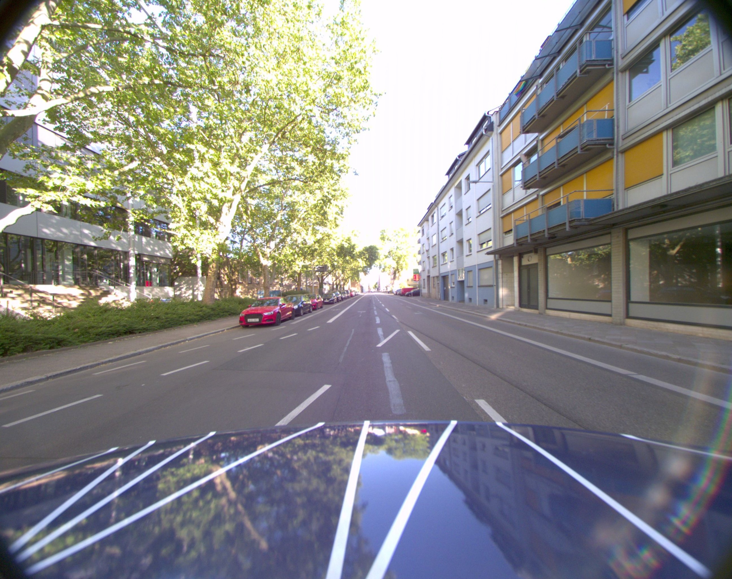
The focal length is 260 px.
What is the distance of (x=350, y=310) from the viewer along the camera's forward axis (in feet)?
71.1

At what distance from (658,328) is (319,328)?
38.6 feet

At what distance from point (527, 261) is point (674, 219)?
23.1 feet

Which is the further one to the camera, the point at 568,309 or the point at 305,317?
the point at 305,317

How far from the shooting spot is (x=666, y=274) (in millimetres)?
12694

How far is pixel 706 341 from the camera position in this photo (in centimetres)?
674

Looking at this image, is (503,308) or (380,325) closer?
(380,325)

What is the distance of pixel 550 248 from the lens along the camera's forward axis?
40.8 ft

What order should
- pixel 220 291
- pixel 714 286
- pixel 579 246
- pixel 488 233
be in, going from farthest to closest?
pixel 220 291
pixel 488 233
pixel 714 286
pixel 579 246

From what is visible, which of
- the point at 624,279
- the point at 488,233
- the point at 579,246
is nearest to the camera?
the point at 624,279

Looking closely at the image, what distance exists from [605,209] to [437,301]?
2202 cm

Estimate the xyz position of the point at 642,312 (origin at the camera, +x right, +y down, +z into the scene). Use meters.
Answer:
(8.93, 0.64, 8.33)

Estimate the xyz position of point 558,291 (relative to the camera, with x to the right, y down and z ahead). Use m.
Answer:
(9.49, -0.04, 12.79)

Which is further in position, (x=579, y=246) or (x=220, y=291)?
(x=220, y=291)

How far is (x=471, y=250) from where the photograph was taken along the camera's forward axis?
77.4 feet

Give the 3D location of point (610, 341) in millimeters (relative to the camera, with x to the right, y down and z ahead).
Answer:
(6947, 1397, 7329)

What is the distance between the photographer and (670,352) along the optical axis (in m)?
6.04

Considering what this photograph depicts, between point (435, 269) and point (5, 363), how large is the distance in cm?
3419

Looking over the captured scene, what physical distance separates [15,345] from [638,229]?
17931 mm

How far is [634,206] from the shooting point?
8499 mm

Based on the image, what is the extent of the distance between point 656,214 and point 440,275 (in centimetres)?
2532

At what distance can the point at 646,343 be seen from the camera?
691cm

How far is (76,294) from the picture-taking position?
576 inches
